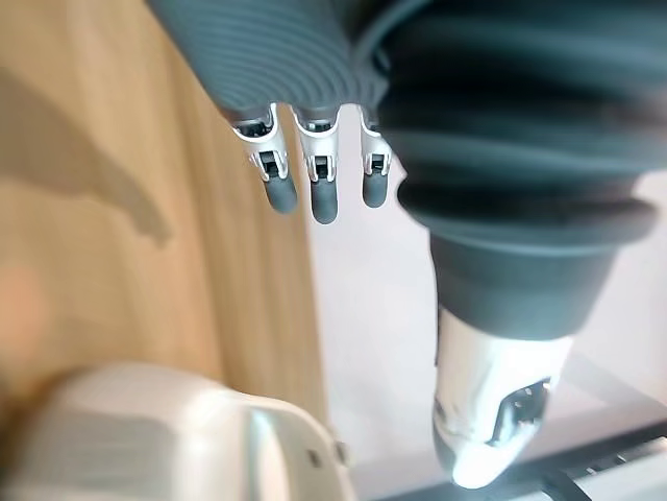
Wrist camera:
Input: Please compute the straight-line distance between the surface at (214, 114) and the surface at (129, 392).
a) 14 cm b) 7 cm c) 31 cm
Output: a
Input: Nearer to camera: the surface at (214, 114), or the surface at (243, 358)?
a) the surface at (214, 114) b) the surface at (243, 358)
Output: a
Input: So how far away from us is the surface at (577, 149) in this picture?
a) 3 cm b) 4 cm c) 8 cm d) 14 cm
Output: b
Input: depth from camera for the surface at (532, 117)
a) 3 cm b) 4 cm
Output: b
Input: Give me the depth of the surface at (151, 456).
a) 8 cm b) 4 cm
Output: a
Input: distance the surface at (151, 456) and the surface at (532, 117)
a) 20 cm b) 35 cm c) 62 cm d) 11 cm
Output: d
